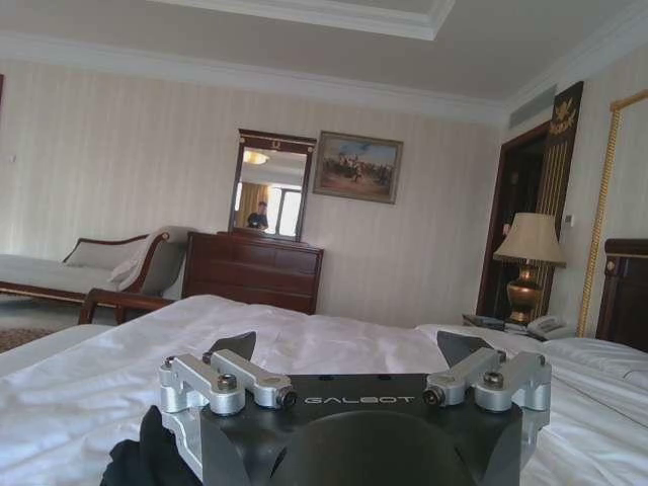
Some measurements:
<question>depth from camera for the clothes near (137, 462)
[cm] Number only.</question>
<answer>50.7</answer>
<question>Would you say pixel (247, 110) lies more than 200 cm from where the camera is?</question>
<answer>Yep.</answer>
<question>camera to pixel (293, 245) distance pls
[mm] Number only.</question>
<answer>3402</answer>
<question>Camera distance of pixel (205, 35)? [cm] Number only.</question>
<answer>324.5</answer>
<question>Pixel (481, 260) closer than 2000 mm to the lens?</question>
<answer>Nope.</answer>
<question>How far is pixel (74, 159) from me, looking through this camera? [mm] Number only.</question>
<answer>3802</answer>
